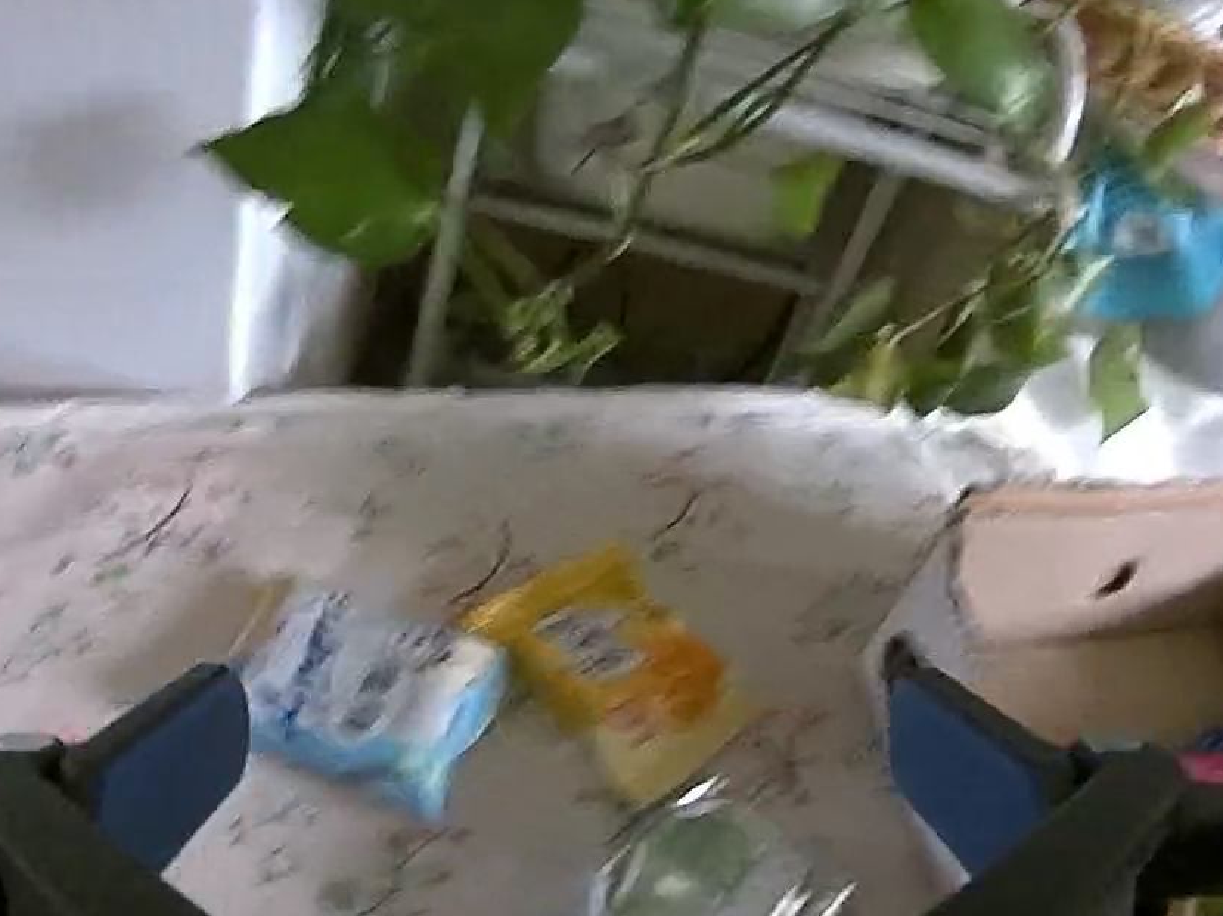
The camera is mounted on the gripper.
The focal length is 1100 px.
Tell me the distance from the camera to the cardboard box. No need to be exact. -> 38cm
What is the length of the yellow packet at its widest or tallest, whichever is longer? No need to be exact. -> 8cm
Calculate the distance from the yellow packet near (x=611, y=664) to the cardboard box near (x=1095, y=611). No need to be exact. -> 19cm
